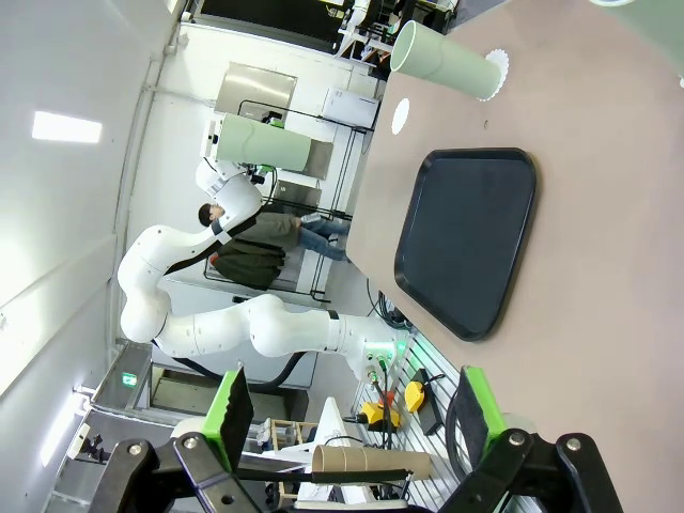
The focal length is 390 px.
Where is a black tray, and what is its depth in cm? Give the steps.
Location: (462, 239)
Edge pixels: (439, 319), (487, 148)
Size in the image = sqrt((487 - 439)^2 + (319 - 148)^2) = 178 px
Actual size: about 26.4 cm
Depth = focal length * actual size / size in the image = 390 * 26.4 / 178 = 57.8 cm
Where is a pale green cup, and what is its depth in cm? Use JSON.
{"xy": [423, 56], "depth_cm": 48.2}
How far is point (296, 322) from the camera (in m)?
0.940
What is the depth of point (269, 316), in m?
0.904
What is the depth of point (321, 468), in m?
0.681
